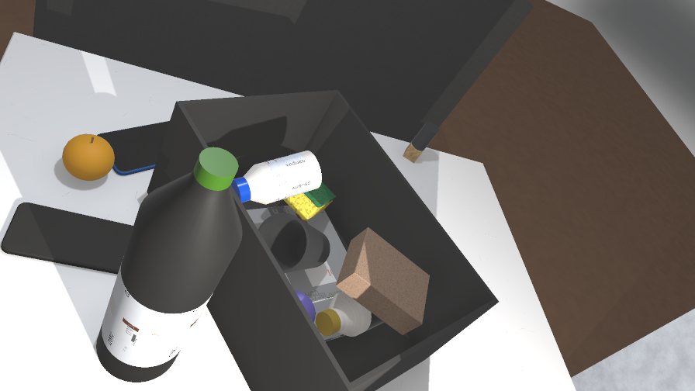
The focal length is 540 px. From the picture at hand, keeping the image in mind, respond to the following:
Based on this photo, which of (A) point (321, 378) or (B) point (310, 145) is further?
(B) point (310, 145)

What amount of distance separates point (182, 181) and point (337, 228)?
1.500 ft

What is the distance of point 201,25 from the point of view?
1.096 m

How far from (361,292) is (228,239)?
24.0 centimetres

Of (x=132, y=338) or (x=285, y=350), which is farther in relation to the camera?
(x=285, y=350)

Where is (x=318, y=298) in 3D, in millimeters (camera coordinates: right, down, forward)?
(-39, 137, 716)

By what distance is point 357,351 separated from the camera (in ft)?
2.396

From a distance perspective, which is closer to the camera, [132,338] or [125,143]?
[132,338]

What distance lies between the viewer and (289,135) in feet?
2.696

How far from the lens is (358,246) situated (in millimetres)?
664

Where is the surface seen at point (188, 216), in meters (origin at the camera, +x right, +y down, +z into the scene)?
(-0.122, 0.016, 0.413)

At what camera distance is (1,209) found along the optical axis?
632 millimetres

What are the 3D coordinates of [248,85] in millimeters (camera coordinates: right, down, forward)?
(-225, -250, 1226)

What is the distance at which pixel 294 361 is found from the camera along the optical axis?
55.1cm

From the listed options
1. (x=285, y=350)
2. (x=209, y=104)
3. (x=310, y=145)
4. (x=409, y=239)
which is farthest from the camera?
(x=310, y=145)

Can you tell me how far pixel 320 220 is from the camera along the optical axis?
2.656 feet

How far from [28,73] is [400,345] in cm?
66.6

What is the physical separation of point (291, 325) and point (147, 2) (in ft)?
2.570

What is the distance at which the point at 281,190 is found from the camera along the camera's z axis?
2.138 ft

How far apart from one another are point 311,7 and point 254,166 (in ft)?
1.860

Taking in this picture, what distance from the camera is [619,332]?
2.590 metres

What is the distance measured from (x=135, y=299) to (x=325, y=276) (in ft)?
1.033

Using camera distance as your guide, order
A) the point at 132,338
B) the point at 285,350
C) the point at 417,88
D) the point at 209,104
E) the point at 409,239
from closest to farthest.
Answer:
1. the point at 132,338
2. the point at 285,350
3. the point at 209,104
4. the point at 409,239
5. the point at 417,88
